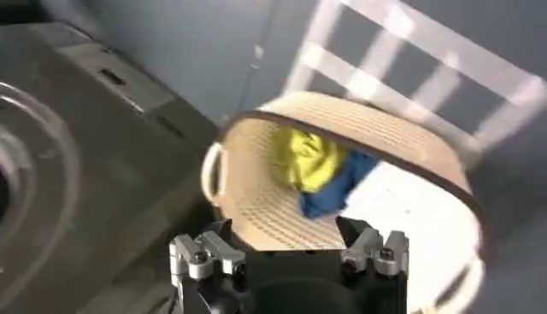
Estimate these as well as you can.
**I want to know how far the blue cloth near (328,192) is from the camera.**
The blue cloth near (328,192) sits about 56.6 cm away.

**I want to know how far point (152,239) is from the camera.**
Point (152,239) sits about 48.4 cm away.

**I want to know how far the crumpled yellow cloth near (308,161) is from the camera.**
The crumpled yellow cloth near (308,161) sits about 51.0 cm away.

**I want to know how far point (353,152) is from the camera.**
Point (353,152) sits about 53.2 cm away.

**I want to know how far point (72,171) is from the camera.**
Point (72,171) sits about 50.0 cm away.

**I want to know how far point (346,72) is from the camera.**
Point (346,72) sits about 53.2 cm away.

